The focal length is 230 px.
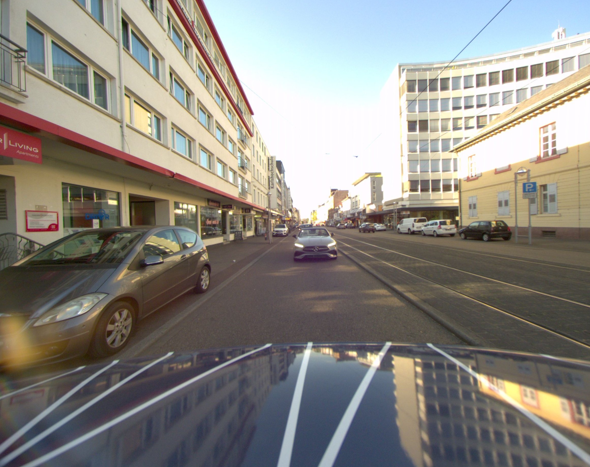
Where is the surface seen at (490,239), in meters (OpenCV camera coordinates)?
(13.34, 0.39, 14.88)

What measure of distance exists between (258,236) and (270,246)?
1289 centimetres

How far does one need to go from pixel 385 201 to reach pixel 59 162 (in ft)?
154

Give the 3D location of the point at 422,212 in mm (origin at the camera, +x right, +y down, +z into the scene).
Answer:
(24264, -3954, 42255)

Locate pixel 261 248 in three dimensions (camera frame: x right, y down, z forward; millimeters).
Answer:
(-2309, 1040, 16778)

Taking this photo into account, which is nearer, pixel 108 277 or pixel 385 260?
pixel 108 277

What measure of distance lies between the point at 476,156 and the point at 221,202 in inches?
944

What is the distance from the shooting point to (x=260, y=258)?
11976mm

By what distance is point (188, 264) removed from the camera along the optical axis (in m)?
4.85

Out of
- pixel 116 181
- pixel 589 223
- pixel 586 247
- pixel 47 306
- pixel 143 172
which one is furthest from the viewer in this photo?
pixel 589 223

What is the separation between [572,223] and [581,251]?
5159 mm

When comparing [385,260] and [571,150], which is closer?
[385,260]

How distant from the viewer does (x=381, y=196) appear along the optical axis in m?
55.9

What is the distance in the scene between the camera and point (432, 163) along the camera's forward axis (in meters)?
35.3

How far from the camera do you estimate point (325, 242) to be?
9.68 meters

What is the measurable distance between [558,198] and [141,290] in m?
22.1

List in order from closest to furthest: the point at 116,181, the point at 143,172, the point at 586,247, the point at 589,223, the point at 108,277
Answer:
the point at 108,277, the point at 143,172, the point at 116,181, the point at 586,247, the point at 589,223

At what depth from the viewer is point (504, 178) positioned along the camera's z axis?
17866 mm

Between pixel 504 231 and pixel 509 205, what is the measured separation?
5007 mm

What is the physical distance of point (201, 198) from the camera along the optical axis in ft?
48.6

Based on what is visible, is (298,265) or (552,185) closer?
(298,265)

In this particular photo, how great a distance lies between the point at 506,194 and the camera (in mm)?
17755

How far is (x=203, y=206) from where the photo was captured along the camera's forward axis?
15.4m
